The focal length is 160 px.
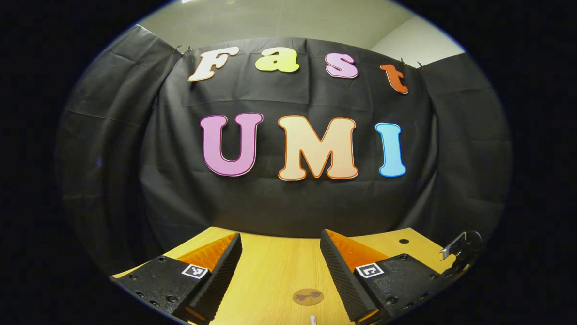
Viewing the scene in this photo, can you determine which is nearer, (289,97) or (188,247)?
(188,247)

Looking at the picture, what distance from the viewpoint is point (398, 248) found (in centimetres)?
45.2

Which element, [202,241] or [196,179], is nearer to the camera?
[202,241]

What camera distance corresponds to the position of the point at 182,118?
26.64 inches

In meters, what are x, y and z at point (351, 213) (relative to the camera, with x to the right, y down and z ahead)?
(0.302, 0.268, 0.653)

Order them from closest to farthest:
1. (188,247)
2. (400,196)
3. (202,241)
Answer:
1. (188,247)
2. (202,241)
3. (400,196)

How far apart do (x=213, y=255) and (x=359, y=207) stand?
2.307ft

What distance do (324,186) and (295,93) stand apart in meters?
0.51

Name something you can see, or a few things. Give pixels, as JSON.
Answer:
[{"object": "coaster", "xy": [307, 296]}]

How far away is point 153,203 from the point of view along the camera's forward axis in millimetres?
620

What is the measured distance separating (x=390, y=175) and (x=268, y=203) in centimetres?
61.3

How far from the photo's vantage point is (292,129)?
66.8cm

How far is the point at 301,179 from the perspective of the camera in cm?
66.5

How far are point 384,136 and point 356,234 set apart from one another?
565mm

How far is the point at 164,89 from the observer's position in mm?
661

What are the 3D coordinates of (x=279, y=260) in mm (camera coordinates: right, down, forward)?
(-29, 423, 483)

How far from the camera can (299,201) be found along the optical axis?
0.67 metres

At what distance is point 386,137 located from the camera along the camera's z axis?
645 millimetres
